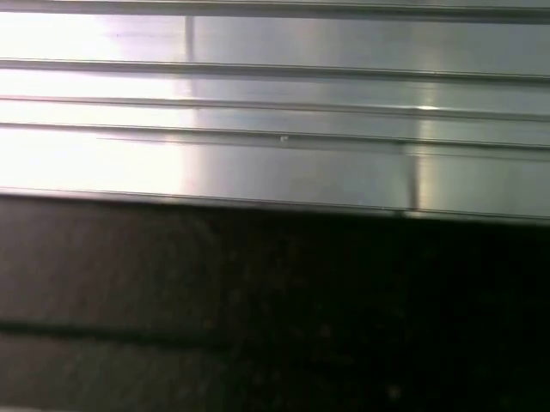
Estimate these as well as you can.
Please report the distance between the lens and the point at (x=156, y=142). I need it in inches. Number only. 8.3
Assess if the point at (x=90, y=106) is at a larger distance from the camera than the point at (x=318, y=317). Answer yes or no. yes
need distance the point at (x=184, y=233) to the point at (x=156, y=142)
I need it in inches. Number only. 2.6
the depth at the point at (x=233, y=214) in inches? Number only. 7.5
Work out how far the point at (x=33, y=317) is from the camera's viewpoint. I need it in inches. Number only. 6.9
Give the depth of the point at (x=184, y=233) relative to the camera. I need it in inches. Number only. 7.3
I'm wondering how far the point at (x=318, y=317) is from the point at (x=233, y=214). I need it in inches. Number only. 2.8
